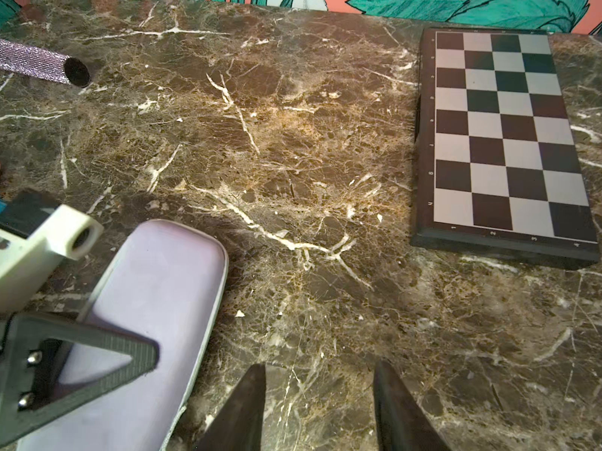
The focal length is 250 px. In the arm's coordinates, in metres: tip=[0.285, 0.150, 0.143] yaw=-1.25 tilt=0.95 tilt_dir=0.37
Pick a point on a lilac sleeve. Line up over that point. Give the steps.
Lilac sleeve: pixel (152, 297)
Spot straight below the gripper: (327, 375)
Offset right in the image ≈ -0.127 m
Offset up in the image ≈ 0.048 m
Image right, in the arm's axes = (cos(yaw), sin(yaw)) = (cos(-1.25), sin(-1.25)) = (0.315, -0.949)
Image up, in the arm's axes = (-sin(yaw), cos(yaw)) = (0.949, 0.315)
Move = offset right * image right + offset up * image up = -0.127 * (0.315, -0.949) + 0.048 * (0.949, 0.315) = (0.006, 0.136) m
New position = tip + move = (0.285, 0.150) + (0.006, 0.136) = (0.291, 0.286) m
Distance to move = sqrt(0.006^2 + 0.136^2) = 0.136 m
Lined up before moving (within 0.02 m)? 0.136 >= 0.02, so no
